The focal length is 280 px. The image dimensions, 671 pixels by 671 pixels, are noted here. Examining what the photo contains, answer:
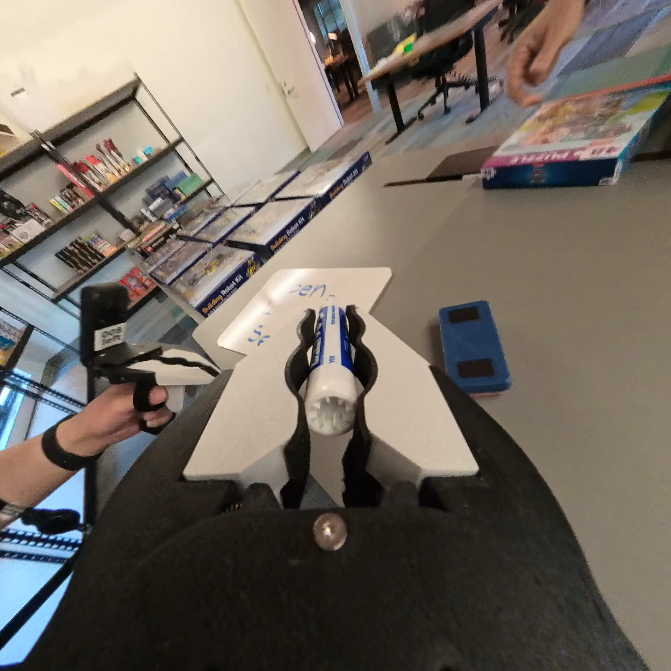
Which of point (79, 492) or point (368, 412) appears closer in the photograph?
point (368, 412)

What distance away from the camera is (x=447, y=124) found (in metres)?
2.917

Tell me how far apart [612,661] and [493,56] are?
552.4 centimetres

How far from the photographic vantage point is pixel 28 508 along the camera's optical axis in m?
0.361

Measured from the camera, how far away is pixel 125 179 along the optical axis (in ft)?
10.864

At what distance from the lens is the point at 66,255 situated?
125.04 inches

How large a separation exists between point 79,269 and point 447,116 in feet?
14.926

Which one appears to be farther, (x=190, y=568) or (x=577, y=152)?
(x=577, y=152)

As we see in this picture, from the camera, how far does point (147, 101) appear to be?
11.558 feet

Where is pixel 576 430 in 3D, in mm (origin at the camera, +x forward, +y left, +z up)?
(228, -196, -77)

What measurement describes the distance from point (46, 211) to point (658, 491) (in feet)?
16.267

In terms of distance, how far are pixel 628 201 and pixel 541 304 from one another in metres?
0.190

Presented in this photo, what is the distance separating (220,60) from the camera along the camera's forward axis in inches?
154.70

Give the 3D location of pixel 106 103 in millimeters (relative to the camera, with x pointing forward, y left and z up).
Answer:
(3108, 2525, 2560)

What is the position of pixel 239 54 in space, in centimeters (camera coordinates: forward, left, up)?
(405.8, 137.8, 405.3)

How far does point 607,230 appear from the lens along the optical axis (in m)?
0.335

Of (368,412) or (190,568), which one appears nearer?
(190,568)

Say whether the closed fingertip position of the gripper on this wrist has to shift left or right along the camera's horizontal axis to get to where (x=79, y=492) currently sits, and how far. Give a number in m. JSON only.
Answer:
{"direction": "left", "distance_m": 1.436}

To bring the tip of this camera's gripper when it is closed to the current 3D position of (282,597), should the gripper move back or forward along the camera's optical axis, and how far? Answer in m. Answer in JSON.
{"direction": "back", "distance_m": 0.110}

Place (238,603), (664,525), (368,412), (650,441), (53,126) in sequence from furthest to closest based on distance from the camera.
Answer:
(53,126), (650,441), (664,525), (368,412), (238,603)

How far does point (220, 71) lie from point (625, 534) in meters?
5.700

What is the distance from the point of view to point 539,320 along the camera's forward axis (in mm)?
303

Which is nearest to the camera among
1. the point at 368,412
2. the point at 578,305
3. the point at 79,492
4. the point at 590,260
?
the point at 368,412

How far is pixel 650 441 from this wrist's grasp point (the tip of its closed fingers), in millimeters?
253

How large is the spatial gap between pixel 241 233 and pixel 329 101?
5463 millimetres

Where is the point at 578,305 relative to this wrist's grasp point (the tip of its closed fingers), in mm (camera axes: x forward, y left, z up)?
(140, -255, 18)

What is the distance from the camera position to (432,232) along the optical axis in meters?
0.493
